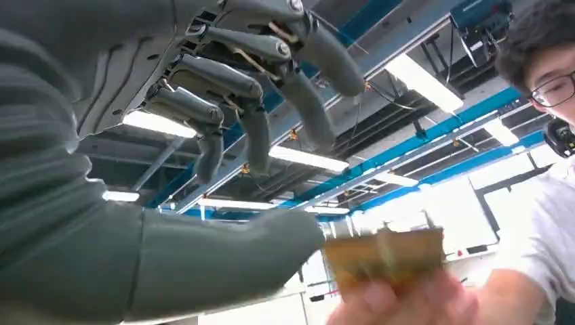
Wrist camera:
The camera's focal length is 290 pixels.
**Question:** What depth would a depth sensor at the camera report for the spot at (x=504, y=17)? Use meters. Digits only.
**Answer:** 1.69

